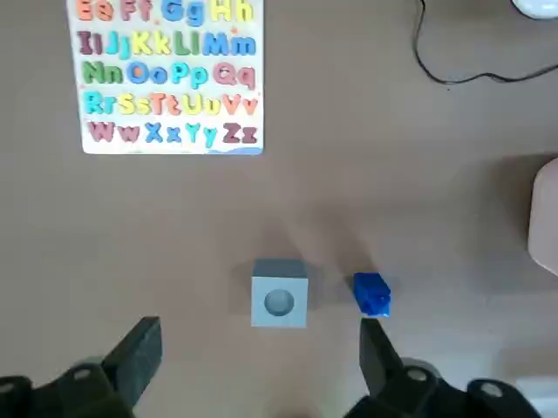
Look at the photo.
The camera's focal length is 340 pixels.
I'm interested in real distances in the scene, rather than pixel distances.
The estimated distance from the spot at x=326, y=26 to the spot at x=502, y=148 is 35.8cm.
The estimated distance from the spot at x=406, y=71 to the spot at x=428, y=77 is 3.7cm.
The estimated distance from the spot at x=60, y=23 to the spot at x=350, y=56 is 45.6cm.
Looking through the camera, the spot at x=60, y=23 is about 52.1cm away.
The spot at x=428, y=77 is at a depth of 54.2cm.
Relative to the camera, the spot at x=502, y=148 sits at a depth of 57.0cm.
